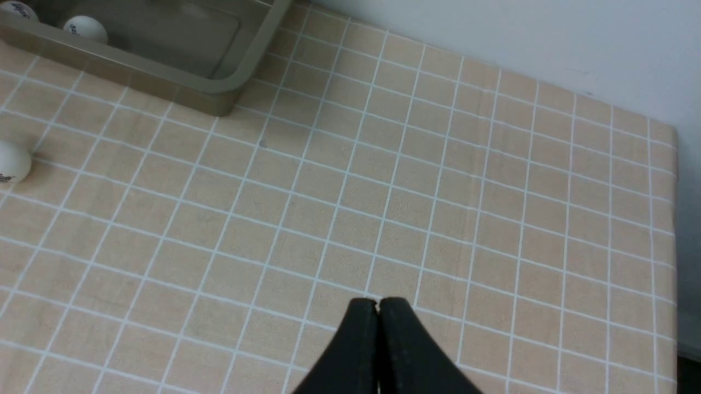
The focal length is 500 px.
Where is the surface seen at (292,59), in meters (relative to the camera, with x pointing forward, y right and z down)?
(0.559, -0.077, -0.165)

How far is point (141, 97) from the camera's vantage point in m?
0.508

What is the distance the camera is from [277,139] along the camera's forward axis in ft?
1.689

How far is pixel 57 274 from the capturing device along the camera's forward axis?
0.427 m

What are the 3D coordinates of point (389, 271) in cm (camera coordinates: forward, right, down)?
(47.7, 2.7, 6.3)

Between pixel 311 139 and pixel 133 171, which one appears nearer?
pixel 133 171

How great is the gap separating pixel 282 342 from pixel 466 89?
0.353 m

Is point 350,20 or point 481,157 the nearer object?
point 481,157

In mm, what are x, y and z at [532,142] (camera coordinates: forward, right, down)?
(568, 195, -73)

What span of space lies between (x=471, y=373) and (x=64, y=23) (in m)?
0.547

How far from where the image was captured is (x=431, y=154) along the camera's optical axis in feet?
1.769

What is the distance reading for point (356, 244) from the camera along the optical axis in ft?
1.582

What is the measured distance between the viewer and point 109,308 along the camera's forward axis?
16.66 inches

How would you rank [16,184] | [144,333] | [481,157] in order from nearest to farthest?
[144,333] → [16,184] → [481,157]

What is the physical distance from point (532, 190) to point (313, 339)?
28.4 cm

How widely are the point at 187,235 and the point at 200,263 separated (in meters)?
0.030

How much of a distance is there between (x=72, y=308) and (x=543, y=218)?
1.492ft

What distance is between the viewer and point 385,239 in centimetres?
49.0

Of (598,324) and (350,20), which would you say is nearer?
(598,324)

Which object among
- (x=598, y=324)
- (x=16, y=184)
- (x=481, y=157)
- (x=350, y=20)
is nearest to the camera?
(x=16, y=184)

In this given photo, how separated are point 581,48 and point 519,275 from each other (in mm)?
266

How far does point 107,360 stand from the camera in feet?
1.335

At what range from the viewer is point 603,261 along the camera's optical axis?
20.49 inches
